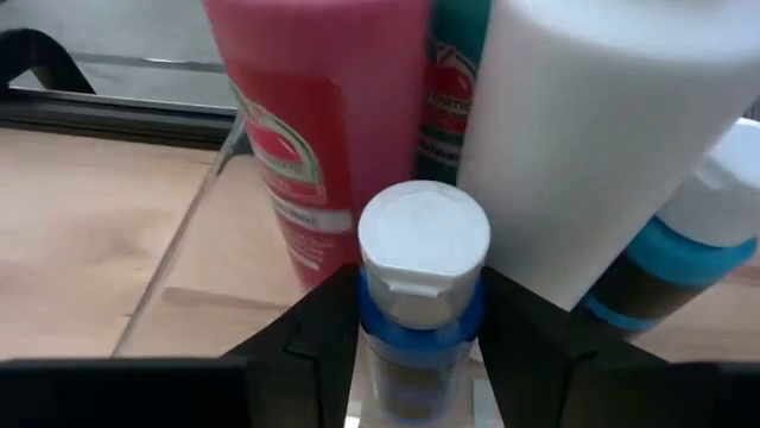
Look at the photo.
If you number the objects in this photo along a horizontal line so that the white cap @ (423, 224) gets a smaller number than the small blue bottle @ (695, 243), do you start counting from the right or left? Left
Pushing the small blue bottle @ (695, 243) rightward: does that bring it nearer the image centre? No
